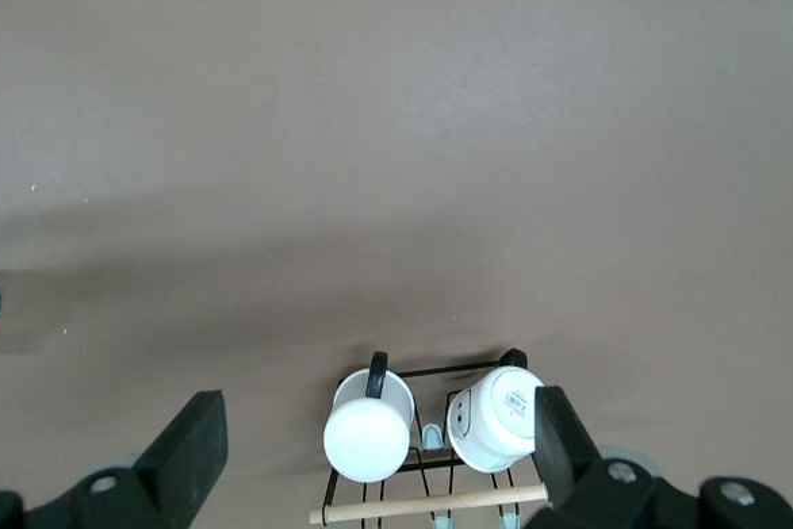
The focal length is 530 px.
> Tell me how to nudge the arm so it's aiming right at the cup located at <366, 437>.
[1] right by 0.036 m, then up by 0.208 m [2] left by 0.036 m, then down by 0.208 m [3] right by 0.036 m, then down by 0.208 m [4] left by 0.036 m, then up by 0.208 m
[2] left by 0.036 m, then down by 0.208 m
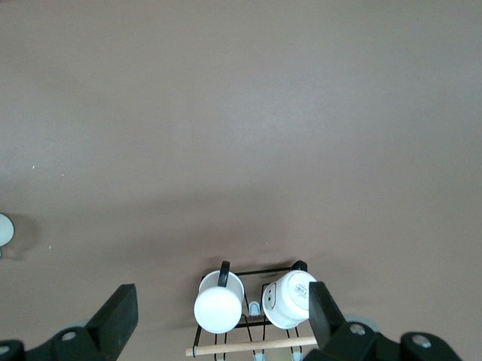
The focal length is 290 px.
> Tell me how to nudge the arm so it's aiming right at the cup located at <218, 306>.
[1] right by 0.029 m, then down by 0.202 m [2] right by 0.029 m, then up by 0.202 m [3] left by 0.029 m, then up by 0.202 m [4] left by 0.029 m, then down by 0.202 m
[4] left by 0.029 m, then down by 0.202 m
